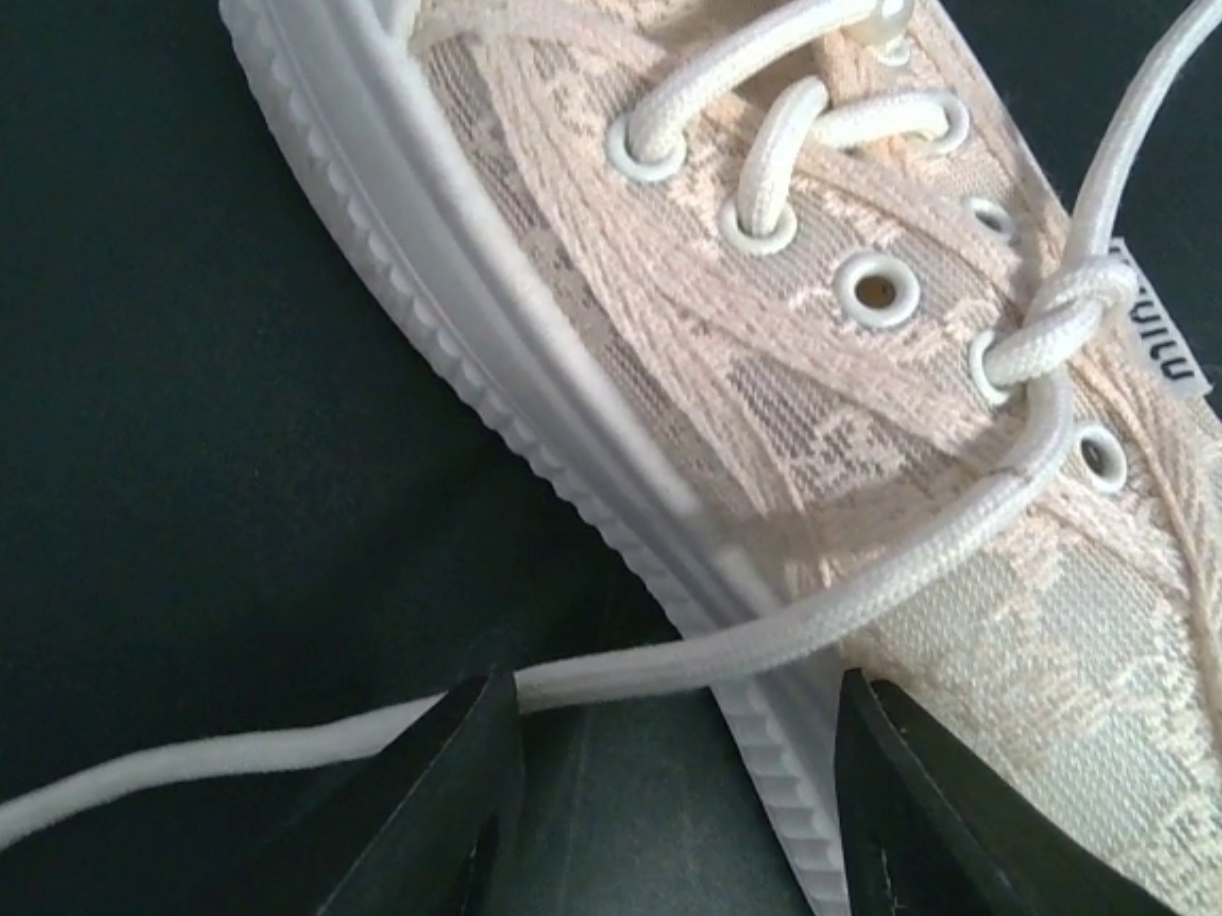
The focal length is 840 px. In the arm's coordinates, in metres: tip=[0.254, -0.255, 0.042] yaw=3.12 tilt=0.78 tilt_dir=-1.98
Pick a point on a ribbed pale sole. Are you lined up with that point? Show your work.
Ribbed pale sole: pixel (800, 802)
Where the gripper would land, going straight down: (600, 708)
Offset right in the picture ~ 0.022 m
Offset up in the picture ~ -0.012 m
Picture right, in the arm's axes = (cos(yaw), sin(yaw)) = (cos(3.12), sin(3.12)) = (-1.000, 0.022)
Picture up, in the arm's axes = (-sin(yaw), cos(yaw)) = (-0.022, -1.000)
Move = offset right * picture right + offset up * picture up = 0.022 * (-1.000, 0.022) + (-0.012) * (-0.022, -1.000) = (-0.022, 0.012) m
Goal = tip + move = (0.254, -0.255) + (-0.022, 0.012) = (0.232, -0.243) m
Length of the move = sqrt((-0.022)**2 + 0.012**2) = 0.025 m
Lined up (within 0.02 m)? 0.025 >= 0.02, so no
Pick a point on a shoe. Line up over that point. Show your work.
Shoe: pixel (685, 185)
Where the gripper would land, going straight down: (600, 708)
Offset right in the picture ~ -0.005 m (measured parallel to the ground, though from here the point appears right of the landing spot)
Offset up in the picture ~ 0.058 m
Picture right, in the arm's axes = (cos(yaw), sin(yaw)) = (cos(3.12), sin(3.12)) = (-1.000, 0.022)
Picture up, in the arm's axes = (-sin(yaw), cos(yaw)) = (-0.022, -1.000)
Move = offset right * picture right + offset up * picture up = -0.005 * (-1.000, 0.022) + 0.058 * (-0.022, -1.000) = (0.004, -0.058) m
Goal = tip + move = (0.254, -0.255) + (0.004, -0.058) = (0.258, -0.313) m
Length of the move = sqrt(0.004**2 + (-0.058)**2) = 0.058 m
Lined up to begin with (within 0.02 m)? 0.058 >= 0.02, so no
